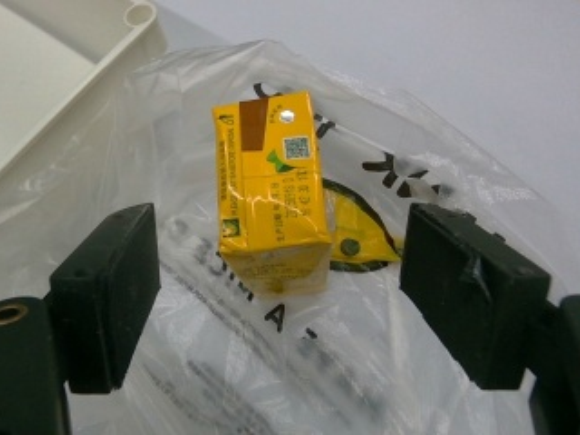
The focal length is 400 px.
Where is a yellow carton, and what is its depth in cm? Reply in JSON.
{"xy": [274, 229], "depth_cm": 13.9}
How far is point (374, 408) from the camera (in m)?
0.208
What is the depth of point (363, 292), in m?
0.232
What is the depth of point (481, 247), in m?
0.077
